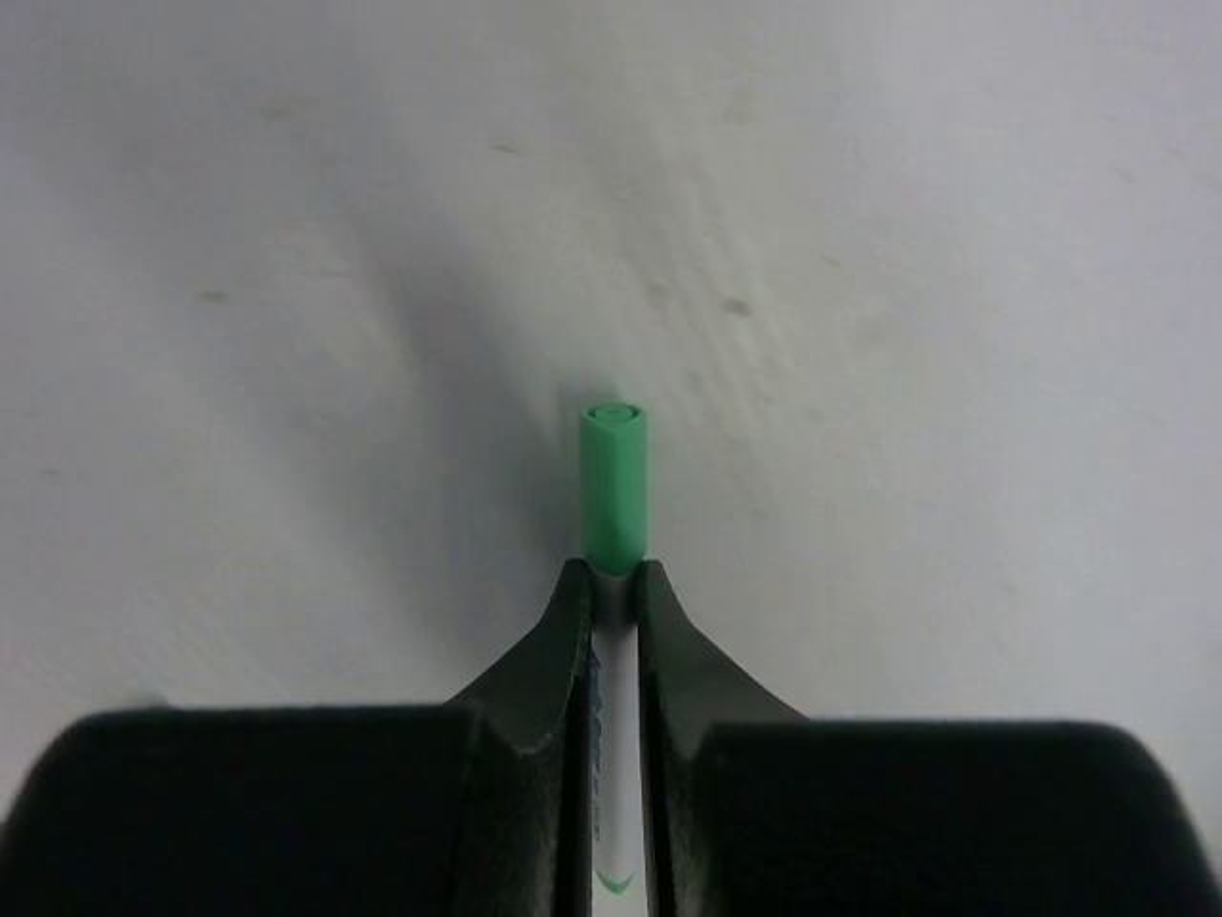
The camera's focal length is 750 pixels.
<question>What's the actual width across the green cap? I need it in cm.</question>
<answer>~1.2 cm</answer>
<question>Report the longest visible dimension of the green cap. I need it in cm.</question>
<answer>~3.2 cm</answer>
